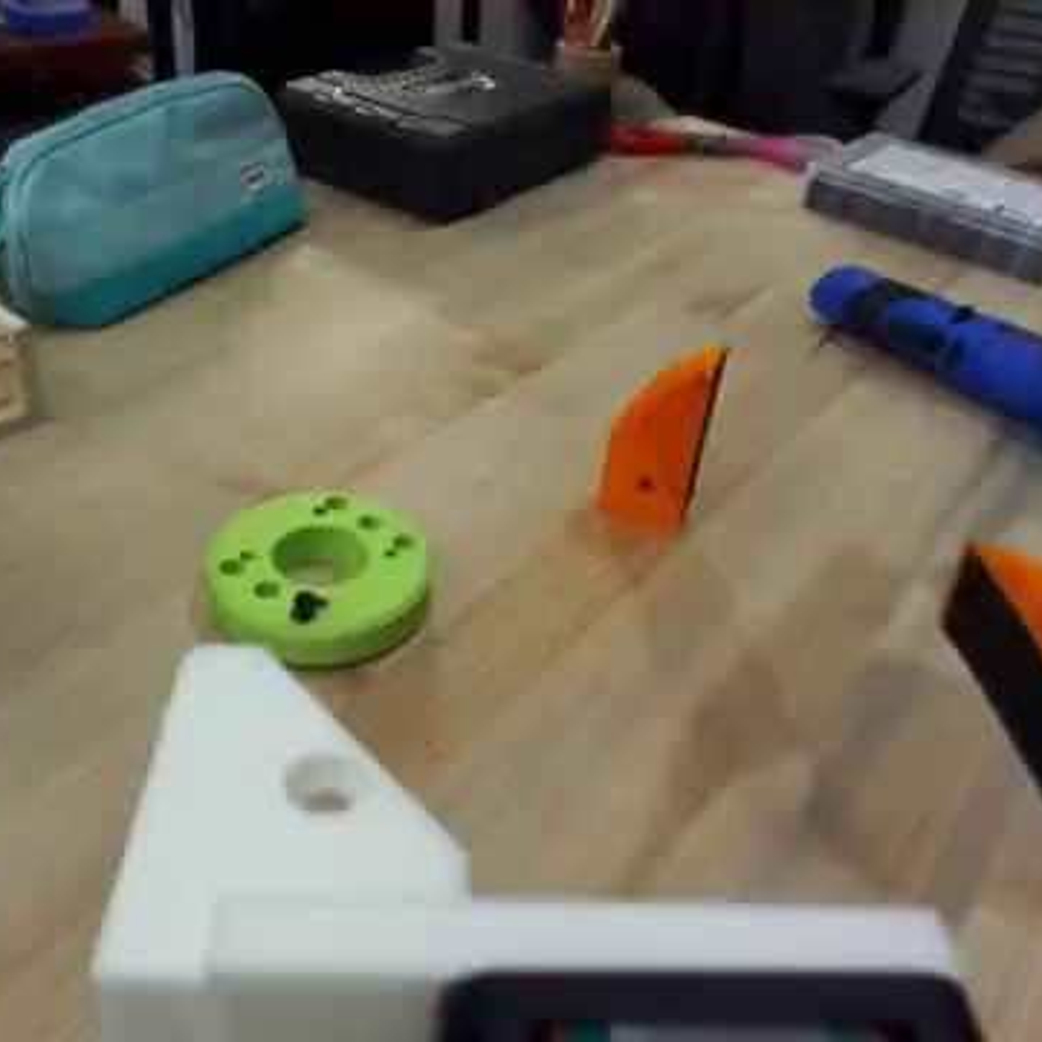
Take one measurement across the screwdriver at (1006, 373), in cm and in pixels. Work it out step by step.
Physical span ≈ 4.2 cm
Edge pixels: (992, 407), (1023, 332)
Span in pixels = √((1023 − 992)² + (407 − 332)²) = 81 px
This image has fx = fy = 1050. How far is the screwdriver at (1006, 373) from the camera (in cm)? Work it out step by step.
Distance = focal length × physical span ÷ span in pixels = 1050 × 4.2 ÷ 81 = 54.4 cm
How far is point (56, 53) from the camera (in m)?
1.428
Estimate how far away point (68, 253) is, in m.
0.565
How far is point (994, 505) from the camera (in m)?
0.517
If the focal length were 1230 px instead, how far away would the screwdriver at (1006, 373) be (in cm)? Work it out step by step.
Distance = focal length × physical span ÷ span in pixels = 1230 × 4.2 ÷ 81 = 63.8 cm
